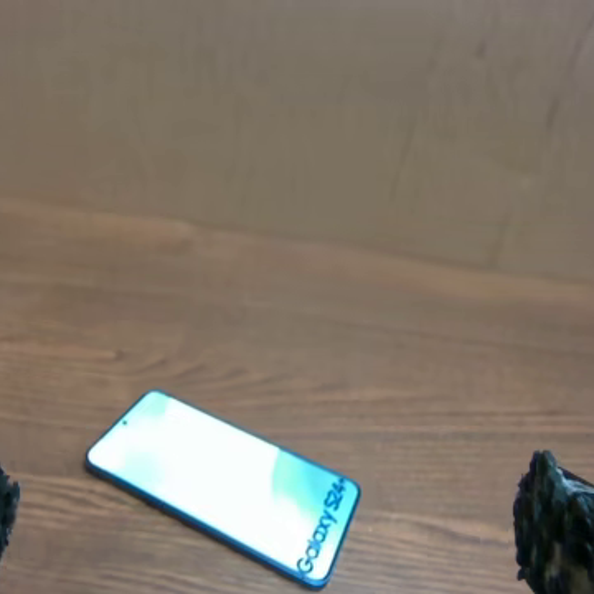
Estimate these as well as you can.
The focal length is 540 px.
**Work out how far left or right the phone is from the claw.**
0.4cm left

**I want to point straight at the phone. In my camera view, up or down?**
down

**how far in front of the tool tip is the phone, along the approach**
15.8cm

